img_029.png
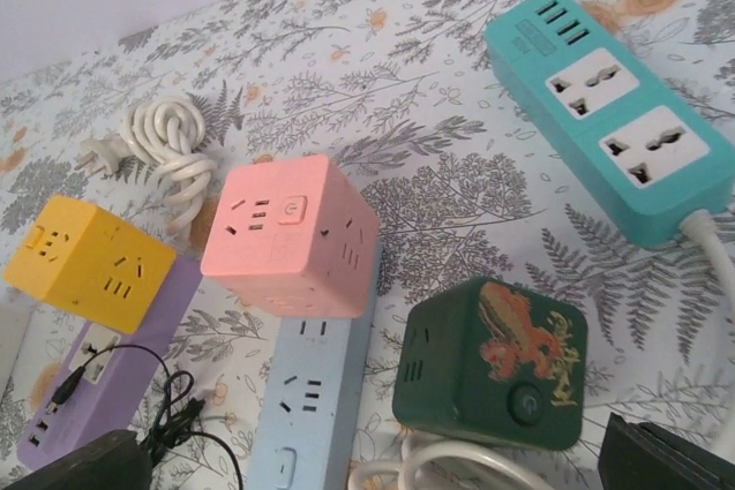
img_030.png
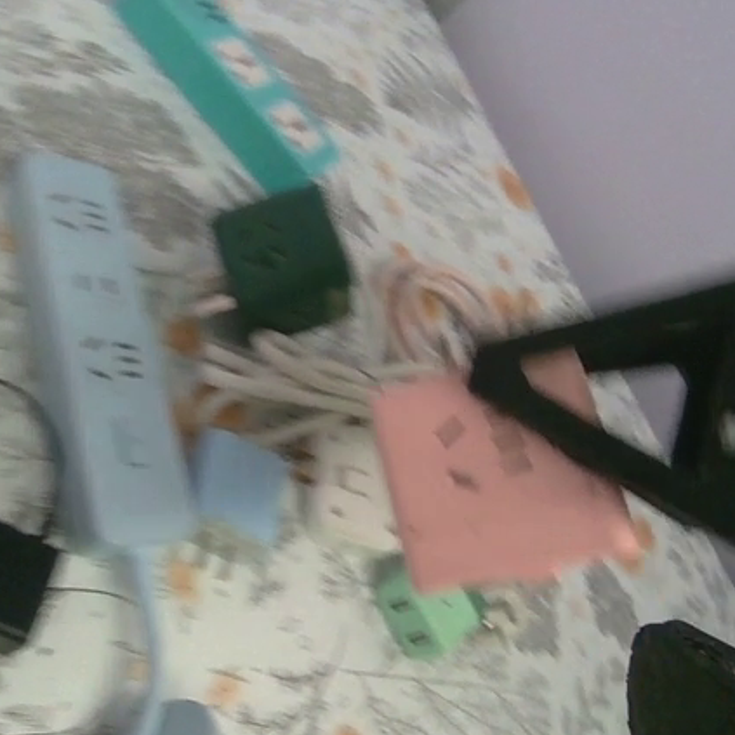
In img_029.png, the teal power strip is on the right.
